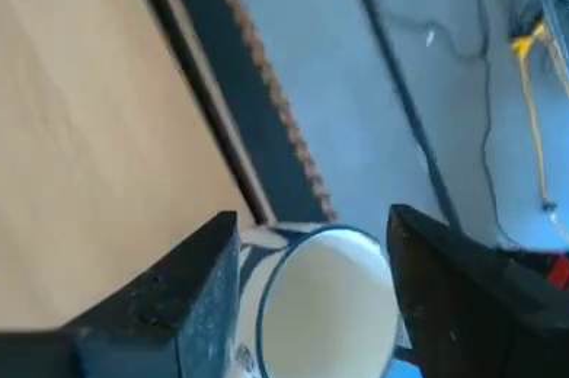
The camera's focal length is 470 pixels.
Is the white mug @ x=316, y=310 on the left or right of the gripper as seen in the photo?
right

In the camera on the hand, the white mug @ x=316, y=310 is how much up or down from the gripper center line in cm? Number only. Positive means down.
7.8

Depth to the white mug @ x=316, y=310, please. Measure in cm. Number only.
20.5

